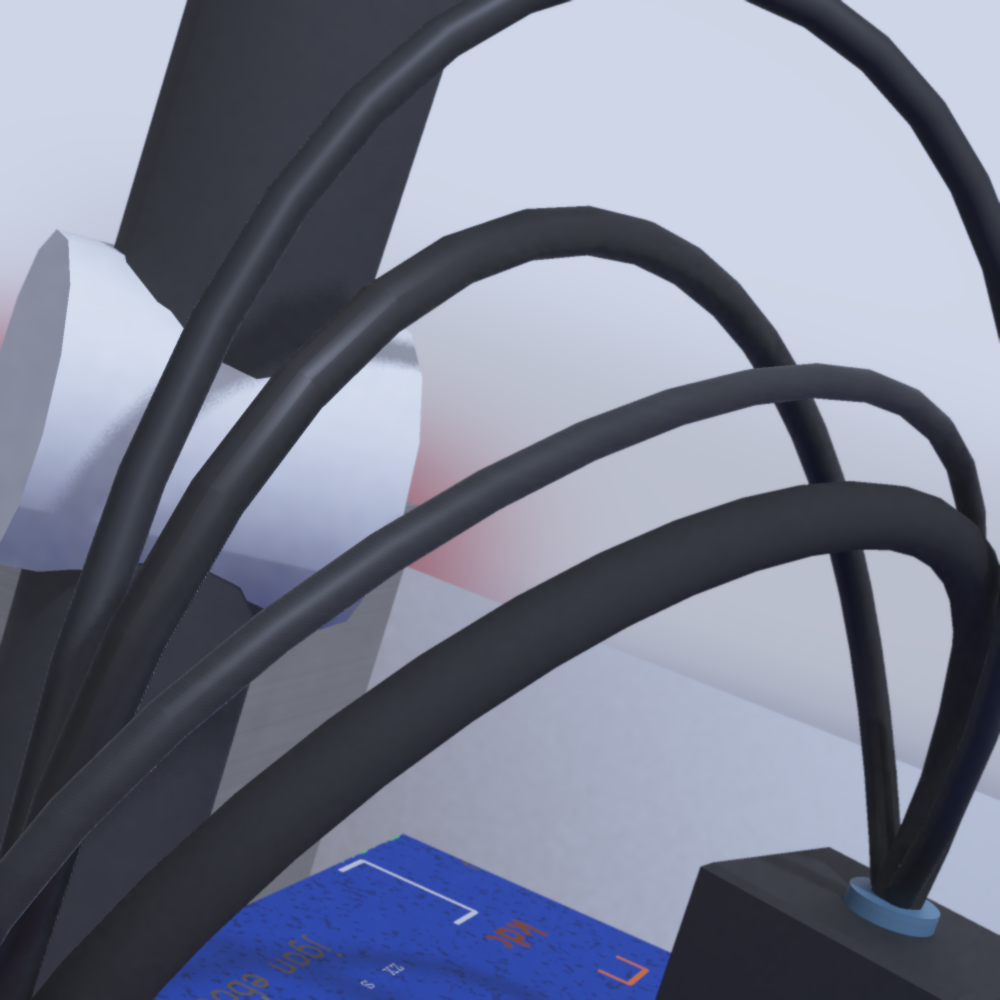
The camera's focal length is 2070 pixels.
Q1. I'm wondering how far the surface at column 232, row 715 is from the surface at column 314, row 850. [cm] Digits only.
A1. 171.5

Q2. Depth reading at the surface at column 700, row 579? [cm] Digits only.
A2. 36.0

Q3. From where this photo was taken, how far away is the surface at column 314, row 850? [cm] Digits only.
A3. 214.8

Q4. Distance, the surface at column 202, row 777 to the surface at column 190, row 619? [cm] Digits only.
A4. 4.1

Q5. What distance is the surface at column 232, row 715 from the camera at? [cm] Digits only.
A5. 46.8

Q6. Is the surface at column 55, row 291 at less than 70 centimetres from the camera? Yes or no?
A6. Yes

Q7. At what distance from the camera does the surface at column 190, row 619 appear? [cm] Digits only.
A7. 44.8

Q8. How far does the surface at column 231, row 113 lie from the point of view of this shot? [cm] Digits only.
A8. 42.4

